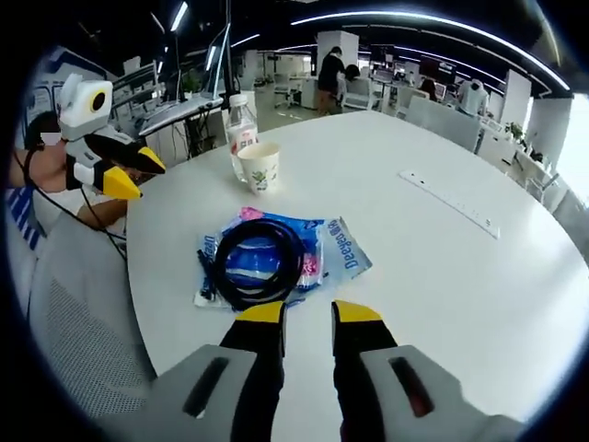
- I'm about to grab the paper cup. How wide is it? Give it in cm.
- I'd estimate 5.9 cm.
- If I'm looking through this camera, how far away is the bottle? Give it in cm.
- Estimated at 30.4 cm.
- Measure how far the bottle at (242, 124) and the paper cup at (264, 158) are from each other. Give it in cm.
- Somewhere around 8.5 cm.
